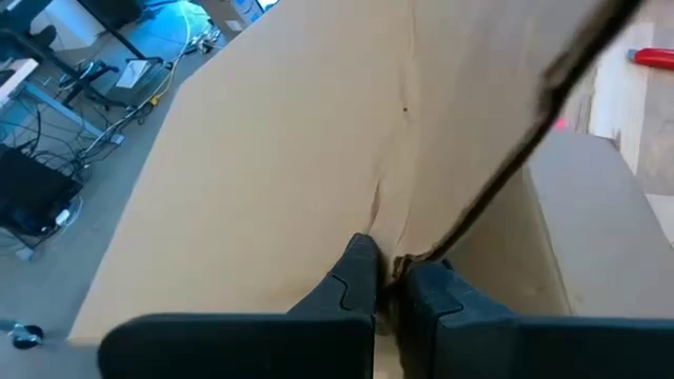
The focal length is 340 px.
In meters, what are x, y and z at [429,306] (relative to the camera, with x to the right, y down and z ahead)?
(0.016, 0.021, 0.062)

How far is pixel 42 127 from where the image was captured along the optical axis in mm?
546

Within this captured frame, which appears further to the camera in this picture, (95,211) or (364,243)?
(95,211)

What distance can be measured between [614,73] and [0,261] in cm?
98.7

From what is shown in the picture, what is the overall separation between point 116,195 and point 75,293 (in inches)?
6.18

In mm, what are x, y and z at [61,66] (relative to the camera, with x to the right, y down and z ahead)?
(-466, -209, 564)

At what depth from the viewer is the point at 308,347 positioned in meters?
0.035

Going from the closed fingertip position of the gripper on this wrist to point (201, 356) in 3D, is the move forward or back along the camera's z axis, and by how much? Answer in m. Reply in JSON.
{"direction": "back", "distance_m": 0.074}

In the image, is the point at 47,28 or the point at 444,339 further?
the point at 47,28

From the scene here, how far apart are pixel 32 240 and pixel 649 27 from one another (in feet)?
3.147

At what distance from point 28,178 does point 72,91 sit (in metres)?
0.164

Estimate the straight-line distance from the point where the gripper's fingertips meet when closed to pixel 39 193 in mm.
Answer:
628

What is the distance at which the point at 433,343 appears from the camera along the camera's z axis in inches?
2.10

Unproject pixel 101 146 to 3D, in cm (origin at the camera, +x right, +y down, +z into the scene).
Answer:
(-41.9, -7.9, 59.3)

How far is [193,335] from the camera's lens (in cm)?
3.5

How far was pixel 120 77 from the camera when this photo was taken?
2.021 feet

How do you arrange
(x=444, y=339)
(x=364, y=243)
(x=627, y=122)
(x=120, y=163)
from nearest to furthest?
(x=444, y=339) < (x=364, y=243) < (x=627, y=122) < (x=120, y=163)

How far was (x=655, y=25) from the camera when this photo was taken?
0.464 metres

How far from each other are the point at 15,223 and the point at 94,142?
0.168m

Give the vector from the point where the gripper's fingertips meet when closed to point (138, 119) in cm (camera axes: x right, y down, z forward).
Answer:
(-37.2, -14.9, 49.9)

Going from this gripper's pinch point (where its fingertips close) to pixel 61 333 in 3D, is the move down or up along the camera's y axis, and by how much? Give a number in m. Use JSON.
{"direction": "down", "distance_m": 0.178}

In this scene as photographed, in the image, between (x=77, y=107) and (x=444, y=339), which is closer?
(x=444, y=339)

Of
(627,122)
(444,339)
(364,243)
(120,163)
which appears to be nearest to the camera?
(444,339)

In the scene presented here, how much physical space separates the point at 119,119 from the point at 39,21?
0.613ft

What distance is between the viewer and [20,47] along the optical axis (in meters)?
0.533

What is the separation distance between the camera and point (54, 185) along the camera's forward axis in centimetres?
53.6

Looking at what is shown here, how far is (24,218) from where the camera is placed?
503mm
